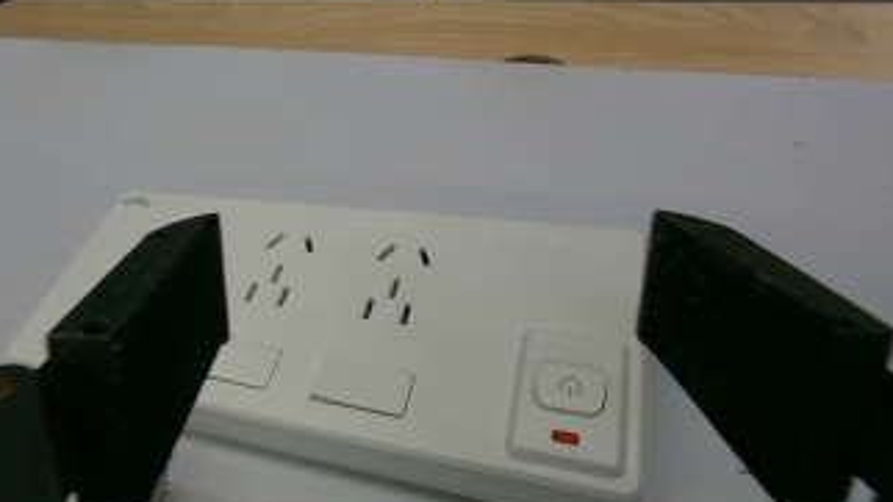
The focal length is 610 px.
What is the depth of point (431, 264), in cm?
20.2
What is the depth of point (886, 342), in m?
0.065
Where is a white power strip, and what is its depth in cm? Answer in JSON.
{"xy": [428, 364], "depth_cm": 17.7}
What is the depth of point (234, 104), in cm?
34.2
